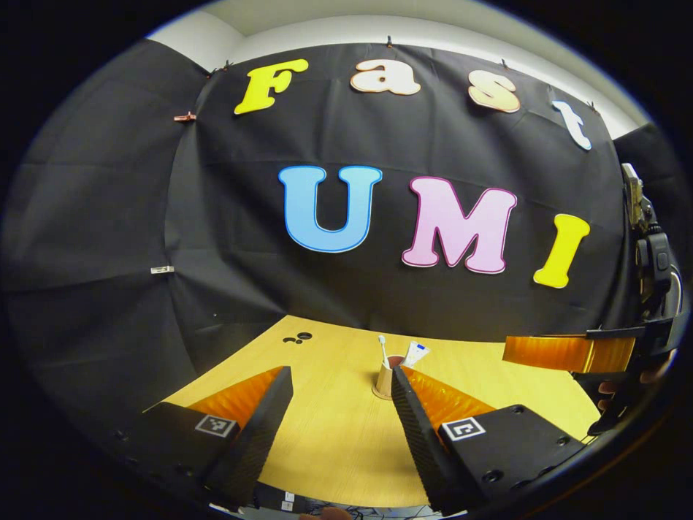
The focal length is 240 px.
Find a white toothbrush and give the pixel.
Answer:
(383,342)

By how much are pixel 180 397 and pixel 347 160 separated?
0.89 metres

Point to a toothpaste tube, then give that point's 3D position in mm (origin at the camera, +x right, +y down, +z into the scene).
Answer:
(415,353), at (157, 242, 478)

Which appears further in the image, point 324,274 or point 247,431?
point 324,274

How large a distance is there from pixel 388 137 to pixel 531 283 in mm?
763

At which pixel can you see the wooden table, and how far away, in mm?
(332, 437), 336 mm

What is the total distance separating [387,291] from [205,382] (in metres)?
0.65

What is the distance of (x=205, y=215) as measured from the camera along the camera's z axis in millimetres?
781

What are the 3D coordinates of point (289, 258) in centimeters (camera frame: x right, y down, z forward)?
(-20.4, -0.8, 82.0)

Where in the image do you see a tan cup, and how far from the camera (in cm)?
(384,379), 49.3 cm

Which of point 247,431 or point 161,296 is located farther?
point 161,296

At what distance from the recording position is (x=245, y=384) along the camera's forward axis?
0.373ft

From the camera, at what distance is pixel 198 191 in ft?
2.50

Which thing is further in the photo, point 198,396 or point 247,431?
point 198,396

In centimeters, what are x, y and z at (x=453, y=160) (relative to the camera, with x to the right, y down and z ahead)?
(33.7, -36.1, 62.6)

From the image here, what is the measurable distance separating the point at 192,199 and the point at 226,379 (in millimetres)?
739

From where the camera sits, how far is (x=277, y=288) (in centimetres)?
86.4

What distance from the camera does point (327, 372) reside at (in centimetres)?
57.9

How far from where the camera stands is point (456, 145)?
611 mm

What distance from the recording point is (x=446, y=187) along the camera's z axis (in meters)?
0.64

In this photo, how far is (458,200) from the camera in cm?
64.5
